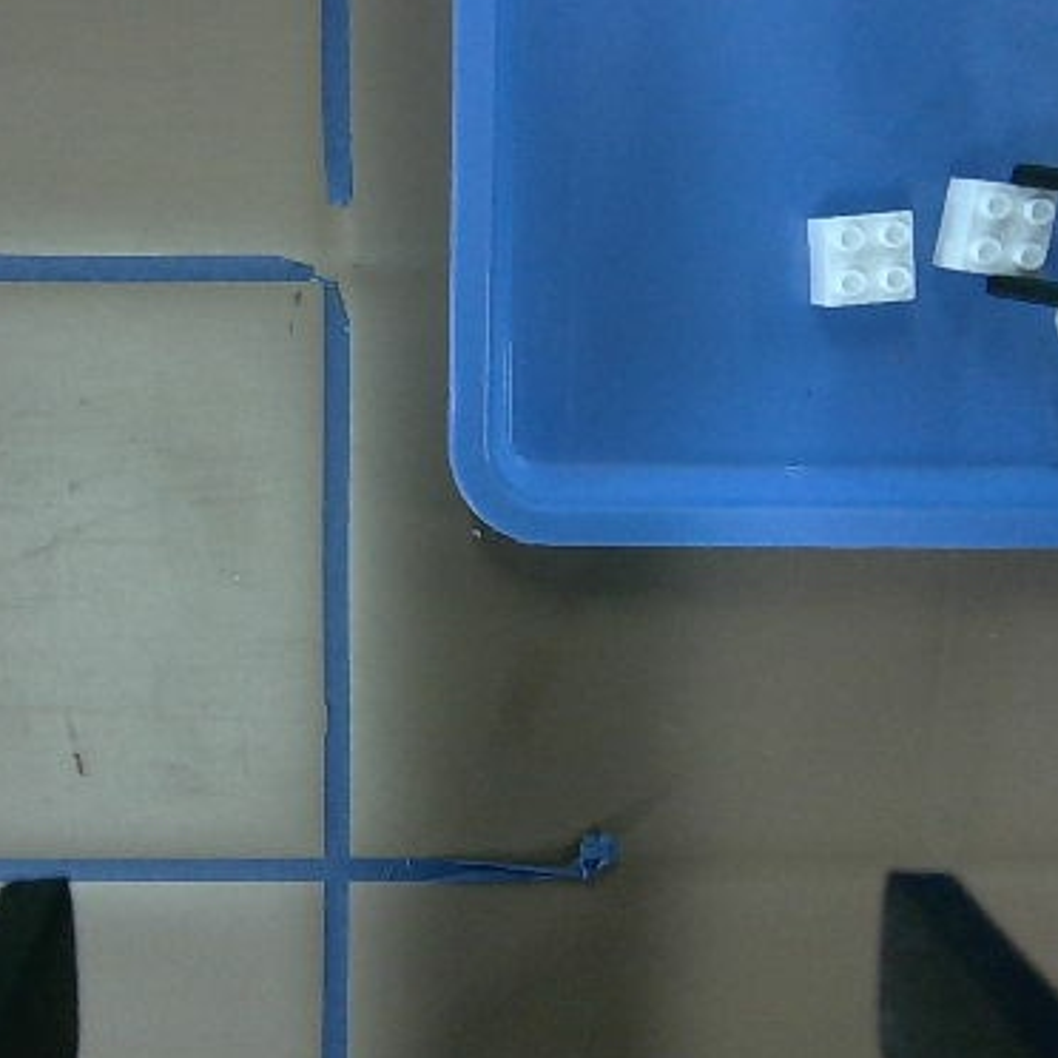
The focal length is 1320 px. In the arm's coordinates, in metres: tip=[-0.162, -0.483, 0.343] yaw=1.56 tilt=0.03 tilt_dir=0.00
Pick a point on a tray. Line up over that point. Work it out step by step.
Tray: pixel (487, 155)
Spot straight below the gripper: (415, 441)
Gap right in the picture ≈ 0.026 m
Gap up in the picture ≈ 0.106 m
Picture right, in the arm's axes = (cos(yaw), sin(yaw)) = (cos(1.56), sin(1.56)) = (0.011, 1.000)
Picture up, in the arm's axes = (-sin(yaw), cos(yaw)) = (-1.000, 0.011)
Move = gap right × picture right + gap up × picture up = 0.026 × (0.011, 1.000) + 0.106 × (-1.000, 0.011) = (-0.106, 0.027) m
Target = tip + move = (-0.162, -0.483) + (-0.106, 0.027) = (-0.268, -0.456) m
Length of the move = √((-0.106)² + 0.027²) = 0.109 m
Lined up already (within 0.02 m)? 0.109 ≥ 0.02, so no
